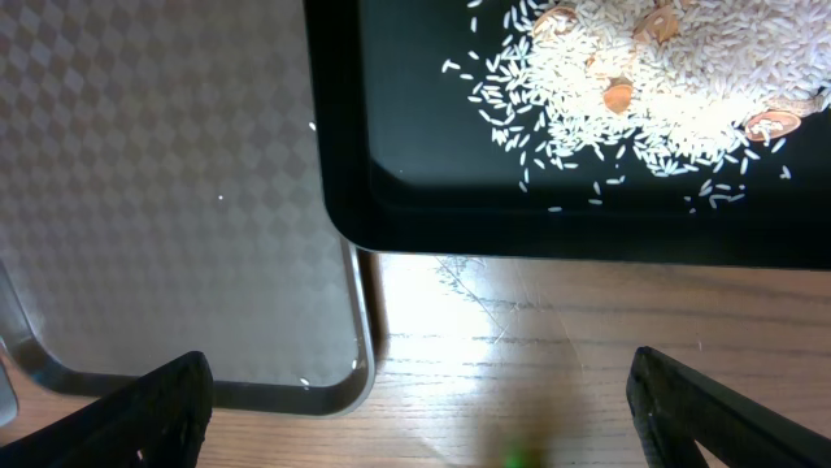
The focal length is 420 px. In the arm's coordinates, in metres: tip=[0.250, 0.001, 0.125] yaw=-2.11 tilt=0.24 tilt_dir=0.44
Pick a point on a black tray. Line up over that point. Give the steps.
Black tray: pixel (422, 194)
Where the gripper would land: (461, 233)
Gap right in the image ~ -0.023 m
Gap up in the image ~ 0.014 m
Image right, in the arm's axes = (cos(yaw), sin(yaw)) = (cos(-2.11), sin(-2.11)) = (-0.513, -0.858)
Image up, in the arm's axes = (-sin(yaw), cos(yaw)) = (0.858, -0.513)
Move = gap right * image right + gap up * image up = -0.023 * (-0.513, -0.858) + 0.014 * (0.858, -0.513) = (0.024, 0.013) m
New position = tip + move = (0.250, 0.001) + (0.024, 0.013) = (0.274, 0.014) m
Length of the move = sqrt(0.024**2 + 0.013**2) = 0.027 m
Lined up to begin with (within 0.02 m)? 0.027 >= 0.02, so no
